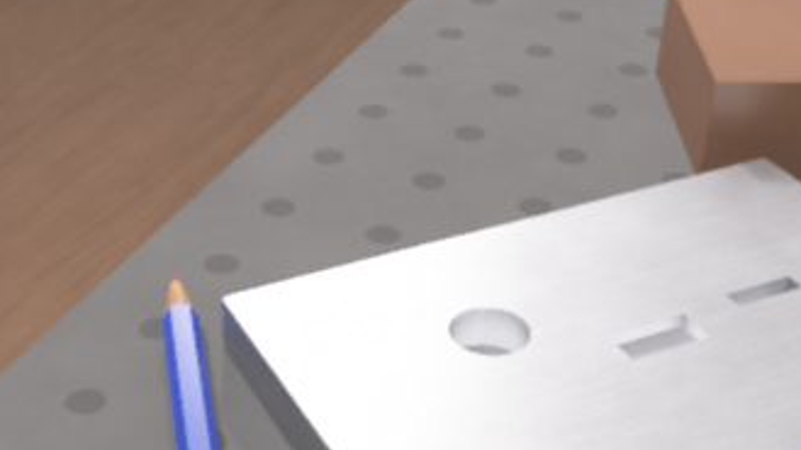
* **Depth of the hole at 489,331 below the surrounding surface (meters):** 0.012 metres
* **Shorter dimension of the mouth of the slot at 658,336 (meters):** 0.010 metres
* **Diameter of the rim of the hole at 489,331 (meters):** 0.020 metres
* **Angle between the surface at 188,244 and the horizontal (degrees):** 0°
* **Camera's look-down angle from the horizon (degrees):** 32°
